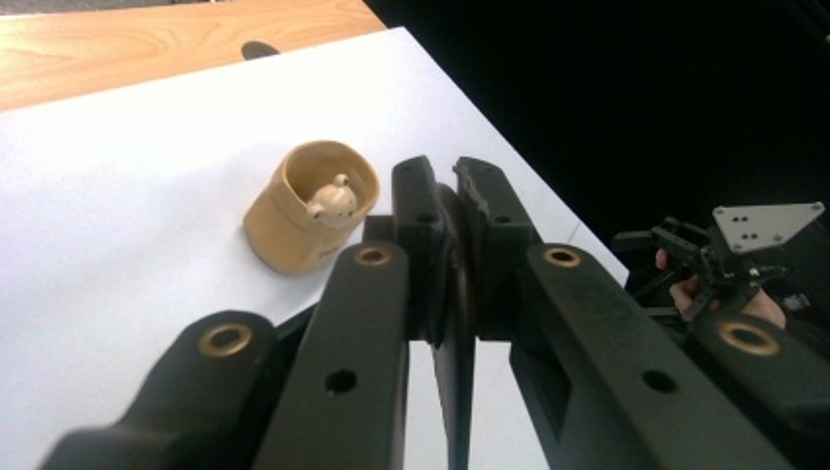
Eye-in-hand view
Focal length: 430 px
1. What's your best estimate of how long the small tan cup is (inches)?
about 4.1 inches
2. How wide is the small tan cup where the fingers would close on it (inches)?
about 2.5 inches
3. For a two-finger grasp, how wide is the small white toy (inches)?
about 1.1 inches
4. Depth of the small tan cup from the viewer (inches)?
about 11.7 inches
